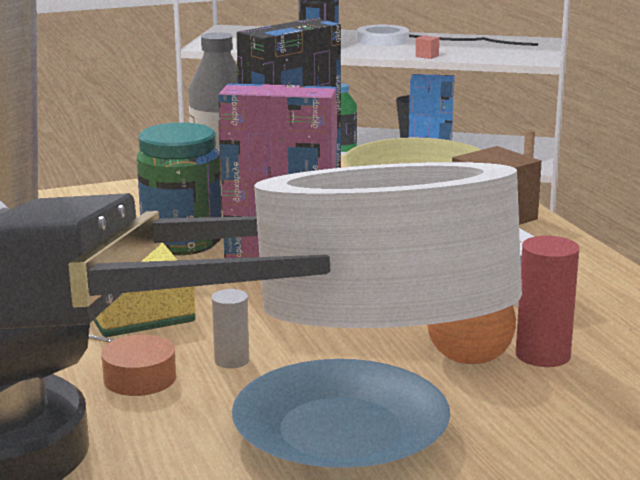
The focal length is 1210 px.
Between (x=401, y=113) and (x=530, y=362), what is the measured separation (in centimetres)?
190.5

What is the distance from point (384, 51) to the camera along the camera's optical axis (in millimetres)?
2580

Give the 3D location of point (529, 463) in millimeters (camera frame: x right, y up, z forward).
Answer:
(131, -139, 757)

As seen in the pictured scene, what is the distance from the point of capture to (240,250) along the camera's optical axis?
1027mm

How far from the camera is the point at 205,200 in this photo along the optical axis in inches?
41.87

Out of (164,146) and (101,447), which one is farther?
(164,146)

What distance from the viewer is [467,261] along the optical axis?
0.43 m

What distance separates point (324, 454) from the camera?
76.1cm

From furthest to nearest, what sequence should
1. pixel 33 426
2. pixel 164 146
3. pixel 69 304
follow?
1. pixel 164 146
2. pixel 33 426
3. pixel 69 304

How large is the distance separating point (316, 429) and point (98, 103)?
3.36 m

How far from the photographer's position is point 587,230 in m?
2.91

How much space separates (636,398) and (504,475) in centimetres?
14.2

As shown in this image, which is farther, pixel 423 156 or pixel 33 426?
pixel 423 156

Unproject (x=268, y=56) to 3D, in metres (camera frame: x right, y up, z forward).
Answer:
(-0.044, 0.156, 1.034)

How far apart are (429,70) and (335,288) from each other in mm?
4062

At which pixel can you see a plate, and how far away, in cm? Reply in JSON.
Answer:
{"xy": [341, 413], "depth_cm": 80.8}

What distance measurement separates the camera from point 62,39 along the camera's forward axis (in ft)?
16.21

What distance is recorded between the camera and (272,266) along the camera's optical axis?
41.7cm
